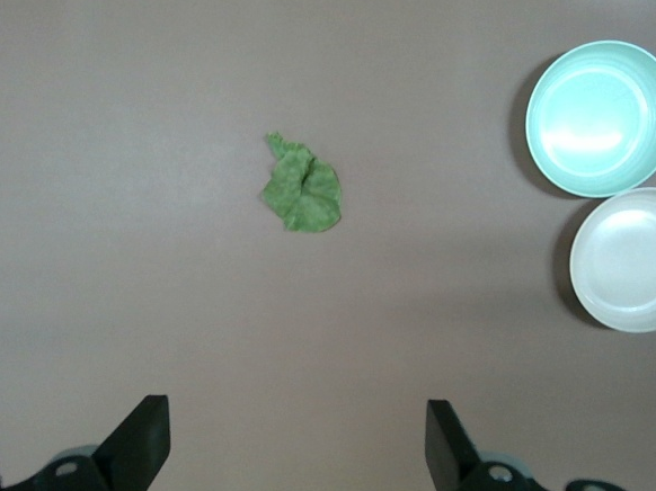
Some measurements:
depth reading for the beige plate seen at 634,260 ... 60.8 centimetres.
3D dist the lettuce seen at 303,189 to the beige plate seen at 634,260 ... 47.2 centimetres.
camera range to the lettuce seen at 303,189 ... 59.8 centimetres.
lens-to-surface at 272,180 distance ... 60.2 centimetres.
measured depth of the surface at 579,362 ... 62.9 centimetres.
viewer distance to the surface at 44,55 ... 59.0 centimetres.
